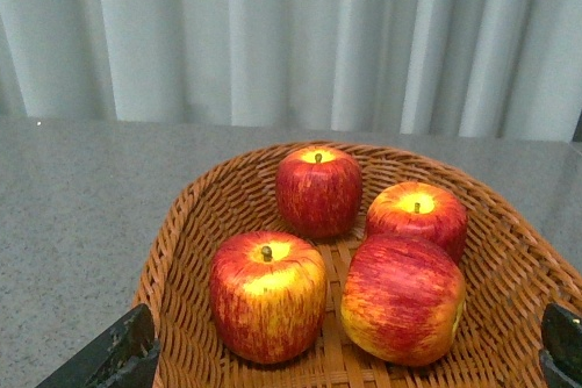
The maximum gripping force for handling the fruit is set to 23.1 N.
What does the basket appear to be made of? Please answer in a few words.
Woven wicker or rattan
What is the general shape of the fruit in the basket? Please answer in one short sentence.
The fruit is roughly spherical.
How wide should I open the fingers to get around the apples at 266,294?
62 millimeters
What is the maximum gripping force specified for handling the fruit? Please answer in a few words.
23.1 N
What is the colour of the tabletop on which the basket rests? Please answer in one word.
Grey
